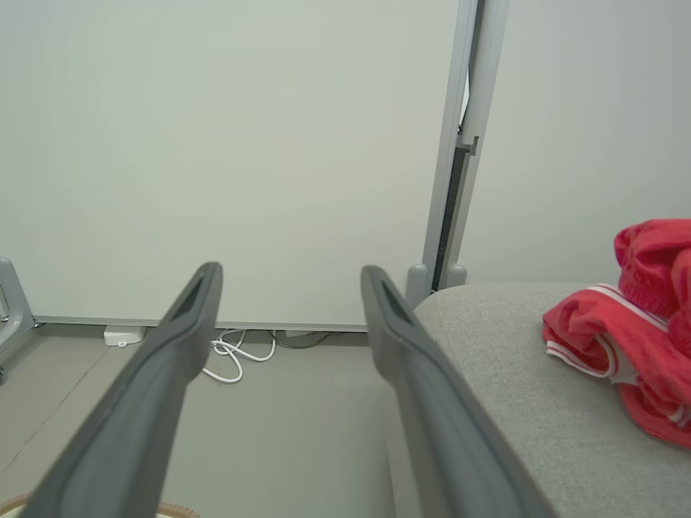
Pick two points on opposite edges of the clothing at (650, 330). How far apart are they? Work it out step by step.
Real size ~ 14.9 cm
Edge pixels: (650, 221), (650, 433)
Size in the image = 433 - 221 = 212 px
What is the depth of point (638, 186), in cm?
63.0
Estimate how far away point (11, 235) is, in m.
0.777
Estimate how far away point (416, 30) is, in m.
0.555
